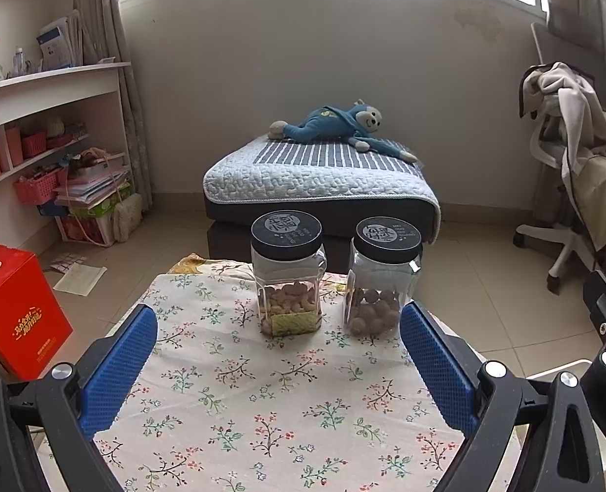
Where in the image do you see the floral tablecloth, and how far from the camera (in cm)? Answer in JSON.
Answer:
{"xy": [265, 429], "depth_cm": 31.4}

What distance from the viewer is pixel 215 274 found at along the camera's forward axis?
54.1 centimetres

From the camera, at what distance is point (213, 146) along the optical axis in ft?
4.011

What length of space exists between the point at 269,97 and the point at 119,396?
3.970 feet

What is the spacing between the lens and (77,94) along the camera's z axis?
0.738m

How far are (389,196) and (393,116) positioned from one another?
651 millimetres

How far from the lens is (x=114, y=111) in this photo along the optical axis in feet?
3.345

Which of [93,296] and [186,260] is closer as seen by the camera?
[186,260]

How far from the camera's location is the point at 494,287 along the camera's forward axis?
91.7cm

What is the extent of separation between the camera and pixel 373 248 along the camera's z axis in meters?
0.374

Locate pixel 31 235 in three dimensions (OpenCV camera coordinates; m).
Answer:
(-1.219, -0.017, 0.961)

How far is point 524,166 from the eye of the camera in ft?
3.742

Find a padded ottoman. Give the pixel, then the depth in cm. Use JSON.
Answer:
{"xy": [319, 188], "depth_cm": 66.3}

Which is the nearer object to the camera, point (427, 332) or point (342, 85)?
point (427, 332)

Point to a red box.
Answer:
(10,309)

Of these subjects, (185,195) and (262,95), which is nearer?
(262,95)

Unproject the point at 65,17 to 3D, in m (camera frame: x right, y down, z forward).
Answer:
(-0.974, -0.938, 0.676)

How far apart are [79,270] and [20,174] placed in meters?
0.508

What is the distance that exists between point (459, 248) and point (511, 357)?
1.805 ft

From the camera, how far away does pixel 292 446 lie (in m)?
0.297
